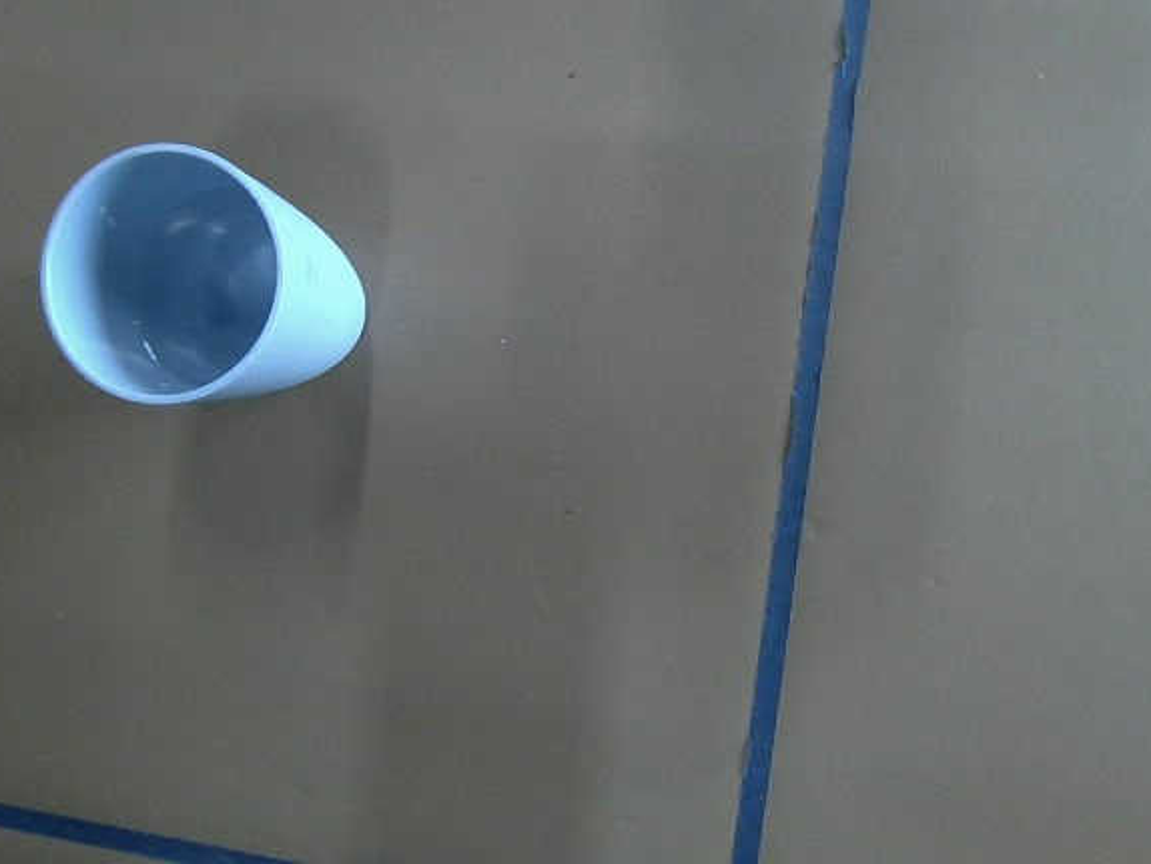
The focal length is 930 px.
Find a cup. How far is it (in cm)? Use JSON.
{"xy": [189, 287], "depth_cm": 35.0}
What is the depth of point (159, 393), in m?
0.283
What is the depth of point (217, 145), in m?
0.391
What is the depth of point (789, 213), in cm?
36.8
